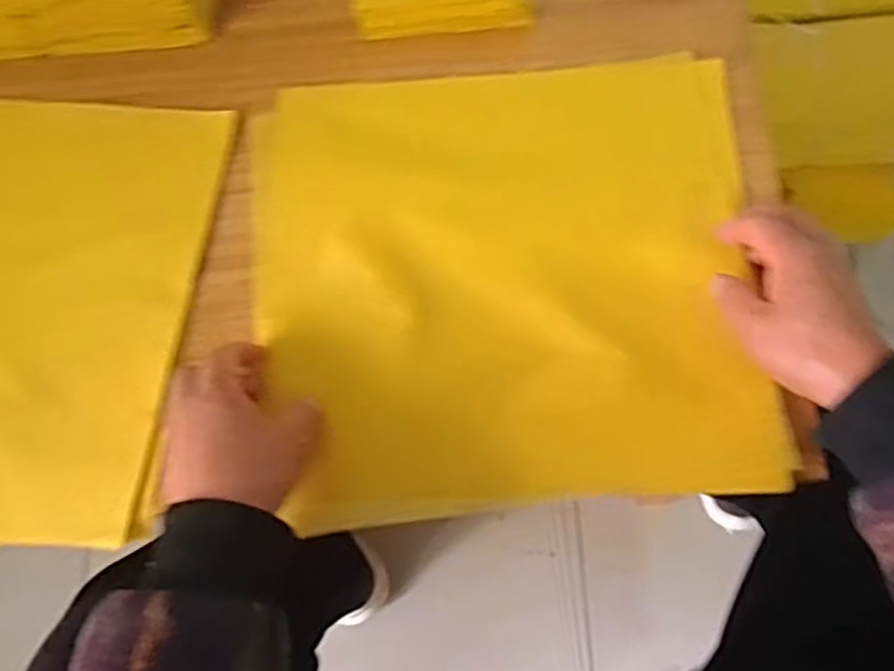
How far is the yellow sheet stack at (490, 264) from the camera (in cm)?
46.6
